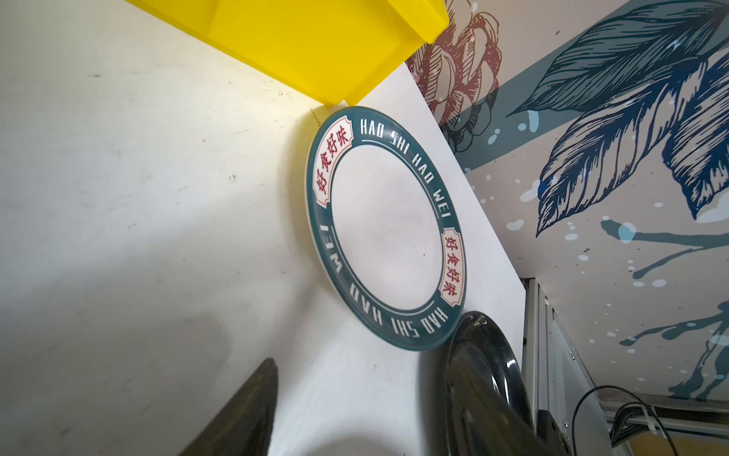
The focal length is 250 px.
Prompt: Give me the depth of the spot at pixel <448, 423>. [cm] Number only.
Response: 17.0

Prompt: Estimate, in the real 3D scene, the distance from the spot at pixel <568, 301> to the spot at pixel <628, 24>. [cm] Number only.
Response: 38.2

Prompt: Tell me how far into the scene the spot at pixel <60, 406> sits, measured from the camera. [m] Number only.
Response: 0.077

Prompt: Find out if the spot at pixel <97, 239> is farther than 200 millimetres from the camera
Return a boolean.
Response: false

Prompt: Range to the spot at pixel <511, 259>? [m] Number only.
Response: 0.469

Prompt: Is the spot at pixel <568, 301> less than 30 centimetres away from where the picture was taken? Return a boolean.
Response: false

